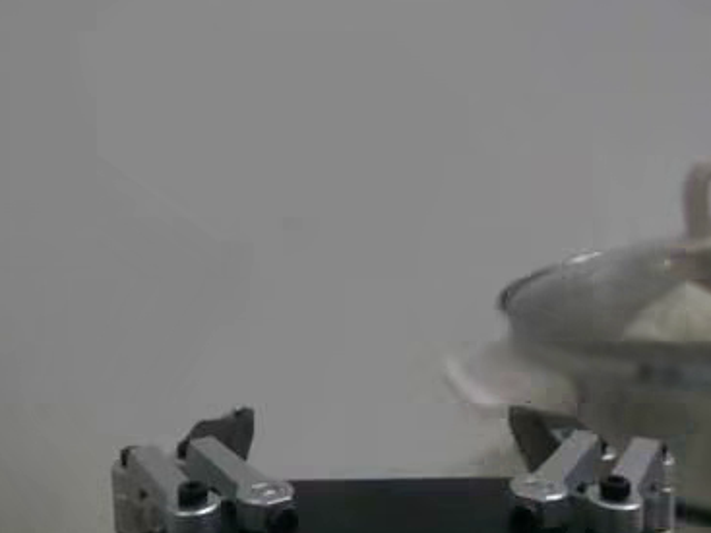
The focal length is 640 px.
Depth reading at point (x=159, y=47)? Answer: Around 59.9 cm
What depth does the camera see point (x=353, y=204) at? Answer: Around 63.1 cm
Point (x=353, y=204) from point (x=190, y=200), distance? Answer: Around 15.7 cm
